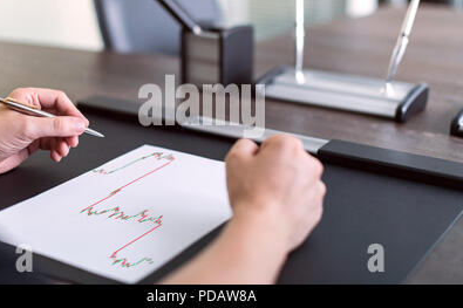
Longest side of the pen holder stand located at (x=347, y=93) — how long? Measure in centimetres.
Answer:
22.3 centimetres
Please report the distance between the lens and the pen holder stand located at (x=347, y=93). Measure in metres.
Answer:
1.263 metres
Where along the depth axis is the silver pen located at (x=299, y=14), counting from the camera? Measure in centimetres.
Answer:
130.7 centimetres
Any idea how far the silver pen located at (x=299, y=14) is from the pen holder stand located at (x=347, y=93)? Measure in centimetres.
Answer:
13.1 centimetres
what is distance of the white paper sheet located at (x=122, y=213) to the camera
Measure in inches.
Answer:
37.6 inches
